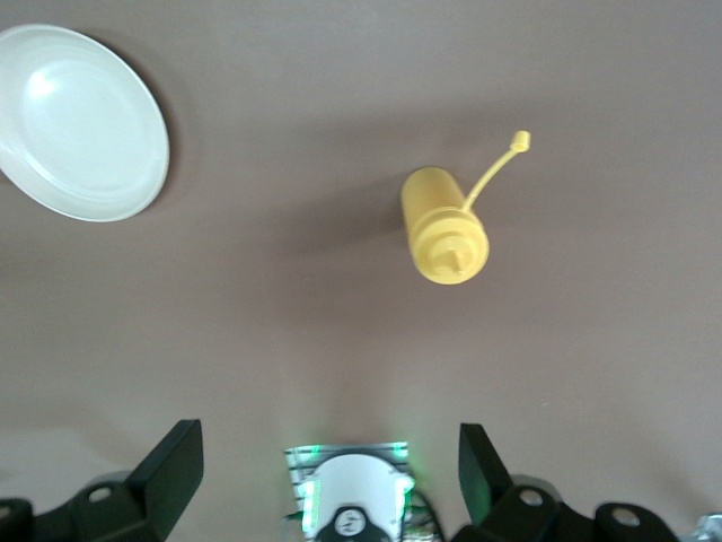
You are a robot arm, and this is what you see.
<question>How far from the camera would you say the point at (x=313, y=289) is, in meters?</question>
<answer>It's roughly 0.569m from the lens.</answer>
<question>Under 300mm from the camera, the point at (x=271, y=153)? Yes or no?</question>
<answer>No</answer>
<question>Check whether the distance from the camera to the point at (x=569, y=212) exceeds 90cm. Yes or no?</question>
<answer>No</answer>
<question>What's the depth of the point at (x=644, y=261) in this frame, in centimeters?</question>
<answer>The camera is 54.1cm from the point at (x=644, y=261).</answer>
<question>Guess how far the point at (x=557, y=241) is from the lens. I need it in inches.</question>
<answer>Looks like 20.9in.</answer>
